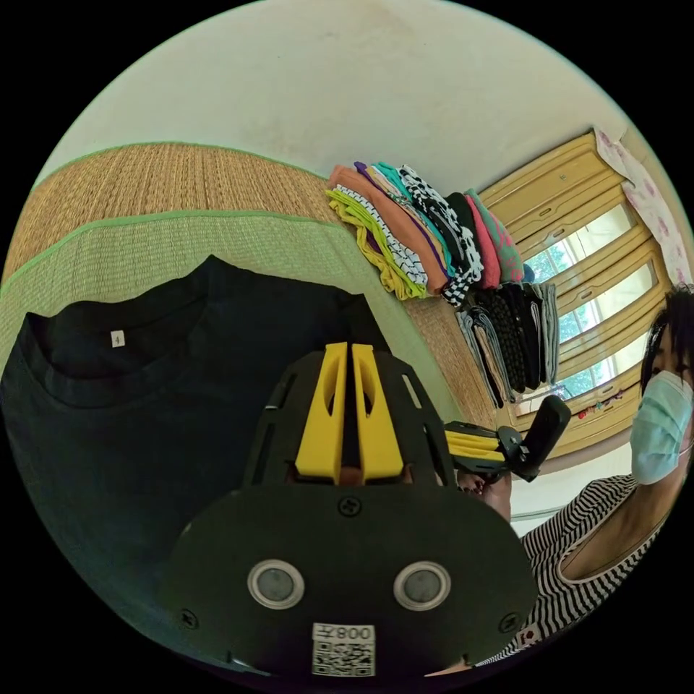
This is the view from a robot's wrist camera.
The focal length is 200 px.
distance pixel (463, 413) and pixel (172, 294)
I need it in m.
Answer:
Roughly 0.574 m.
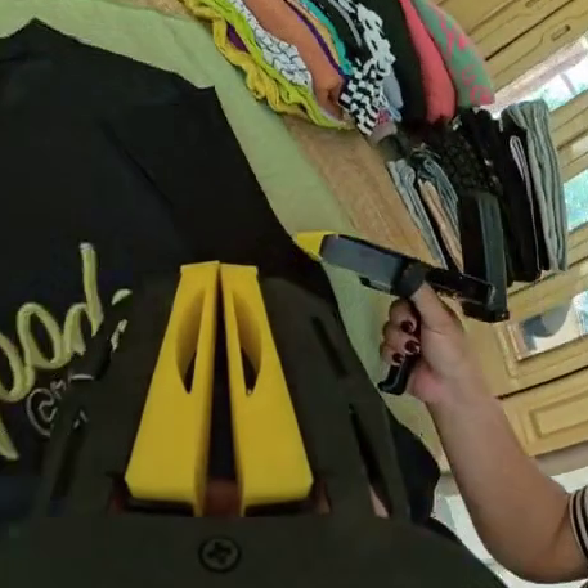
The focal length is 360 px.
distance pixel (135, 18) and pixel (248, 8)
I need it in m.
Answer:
Roughly 0.203 m.
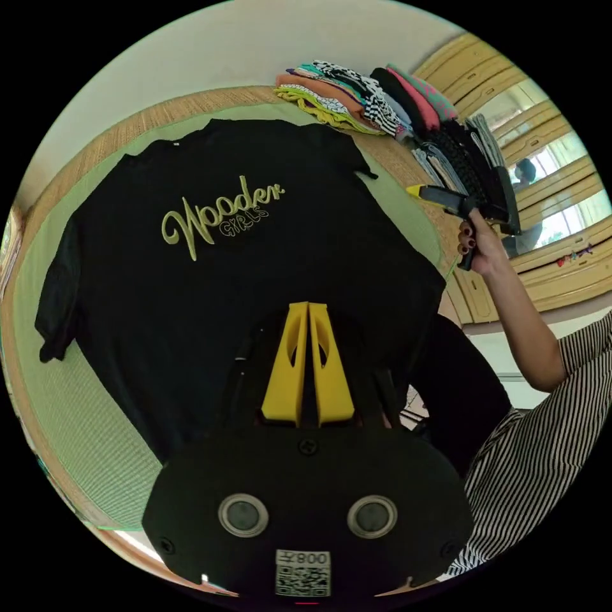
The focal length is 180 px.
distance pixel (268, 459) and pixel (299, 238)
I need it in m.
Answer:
Roughly 0.244 m.
